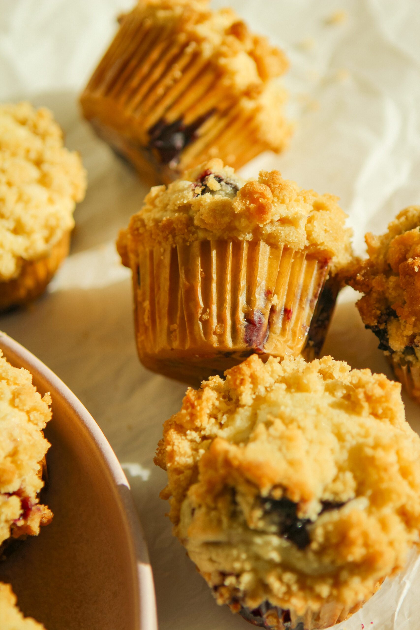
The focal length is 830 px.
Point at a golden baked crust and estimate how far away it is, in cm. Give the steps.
Pixel: (240, 213)
Edge pixels: (142, 208), (344, 221)
Size in pixels = sqrt((344 - 142)**2 + (221 - 208)**2) = 202 px
Real size ~ 6.1 cm
Depth = focal length * real size / size in pixels = 830 * 6.1 / 202 = 25.1 cm
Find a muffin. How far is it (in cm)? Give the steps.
Pixel: (232, 270)
Edge pixels: (136, 312), (344, 221)
Size in pixels = sqrt((344 - 136)**2 + (312 - 221)**2) = 227 px
Real size ~ 6.8 cm
Depth = focal length * real size / size in pixels = 830 * 6.8 / 227 = 24.9 cm
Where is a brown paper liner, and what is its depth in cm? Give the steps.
Pixel: (169, 104)
Edge pixels: (101, 60), (252, 157)
Size in pixels = sqrt((252 - 101)**2 + (157 - 60)**2) = 179 px
Real size ~ 6.6 cm
Depth = focal length * real size / size in pixels = 830 * 6.6 / 179 = 30.6 cm
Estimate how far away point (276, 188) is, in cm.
24.4
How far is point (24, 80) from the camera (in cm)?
37.4
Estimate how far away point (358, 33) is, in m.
0.367
